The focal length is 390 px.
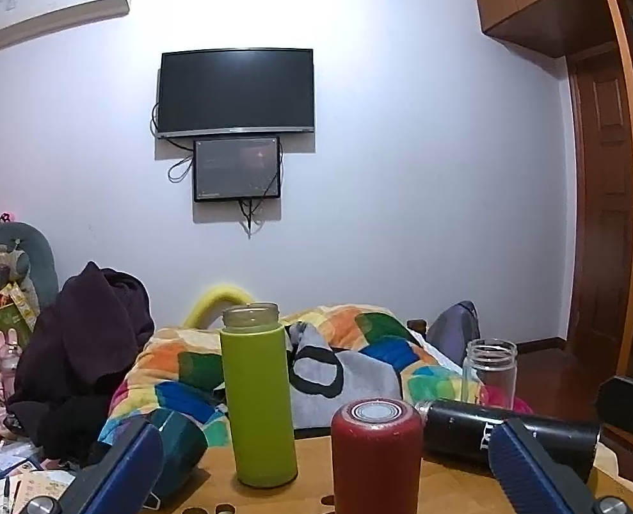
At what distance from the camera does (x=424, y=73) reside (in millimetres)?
1965

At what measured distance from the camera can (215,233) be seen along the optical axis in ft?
6.04

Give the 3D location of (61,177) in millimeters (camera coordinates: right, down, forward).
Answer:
(-1258, -437, 1638)

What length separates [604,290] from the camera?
77.09 inches

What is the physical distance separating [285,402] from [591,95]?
2.69m

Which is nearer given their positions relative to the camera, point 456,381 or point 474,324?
point 456,381

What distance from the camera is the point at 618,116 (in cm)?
174.8

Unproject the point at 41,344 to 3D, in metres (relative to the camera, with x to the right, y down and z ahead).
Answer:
(-0.743, 0.206, 0.850)

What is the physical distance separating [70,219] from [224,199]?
80.0 centimetres

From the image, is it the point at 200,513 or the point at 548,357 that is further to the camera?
the point at 548,357

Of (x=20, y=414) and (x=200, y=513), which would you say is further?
(x=20, y=414)

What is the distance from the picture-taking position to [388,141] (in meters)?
1.96

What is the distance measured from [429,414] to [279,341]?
182mm

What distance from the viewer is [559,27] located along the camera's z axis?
1.70m

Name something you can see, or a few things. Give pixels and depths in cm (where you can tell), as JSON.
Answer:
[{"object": "colourful quilt", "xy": [360, 346]}, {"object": "green bottle", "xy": [257, 395], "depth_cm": 34.1}, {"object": "teal cup", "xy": [171, 458]}, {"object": "red cup", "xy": [377, 482], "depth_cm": 21.3}]

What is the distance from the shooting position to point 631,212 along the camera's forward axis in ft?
5.69

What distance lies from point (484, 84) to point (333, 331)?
1.84m

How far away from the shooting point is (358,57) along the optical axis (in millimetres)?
1883
